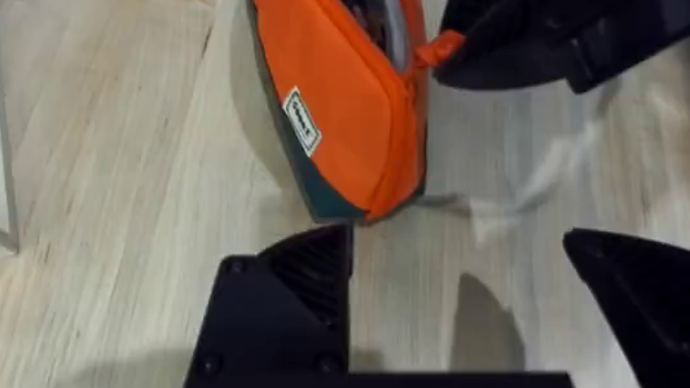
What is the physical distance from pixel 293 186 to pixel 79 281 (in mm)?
138

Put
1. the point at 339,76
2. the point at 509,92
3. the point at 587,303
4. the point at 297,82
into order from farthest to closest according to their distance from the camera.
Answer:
1. the point at 509,92
2. the point at 587,303
3. the point at 297,82
4. the point at 339,76

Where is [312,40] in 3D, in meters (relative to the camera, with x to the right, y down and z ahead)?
(-0.016, -0.079, 0.245)

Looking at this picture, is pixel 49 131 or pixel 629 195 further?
pixel 629 195

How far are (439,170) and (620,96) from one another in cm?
18.7

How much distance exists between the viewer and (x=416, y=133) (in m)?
0.256

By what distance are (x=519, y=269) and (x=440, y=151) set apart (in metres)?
0.101

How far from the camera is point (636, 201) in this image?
14.18 inches

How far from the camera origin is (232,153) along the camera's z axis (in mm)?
319

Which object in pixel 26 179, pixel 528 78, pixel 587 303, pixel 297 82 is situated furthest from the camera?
pixel 587 303

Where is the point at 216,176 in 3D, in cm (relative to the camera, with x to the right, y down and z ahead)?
(-8.4, -1.1, 31.1)

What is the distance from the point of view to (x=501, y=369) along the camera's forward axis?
293 millimetres

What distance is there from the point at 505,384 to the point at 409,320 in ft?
0.652

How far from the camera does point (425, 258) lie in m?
0.314

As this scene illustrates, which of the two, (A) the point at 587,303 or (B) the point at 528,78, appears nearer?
(B) the point at 528,78

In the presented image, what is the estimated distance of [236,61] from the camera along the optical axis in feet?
1.140

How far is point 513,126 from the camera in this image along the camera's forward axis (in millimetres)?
367

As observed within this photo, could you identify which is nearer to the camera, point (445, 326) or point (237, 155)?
point (445, 326)

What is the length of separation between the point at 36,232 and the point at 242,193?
120mm

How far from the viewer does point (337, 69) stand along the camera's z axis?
242 mm

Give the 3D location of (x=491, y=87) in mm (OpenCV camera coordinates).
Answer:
(62, -45, 200)

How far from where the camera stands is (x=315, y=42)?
244 mm

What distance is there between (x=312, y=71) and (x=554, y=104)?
0.748 ft
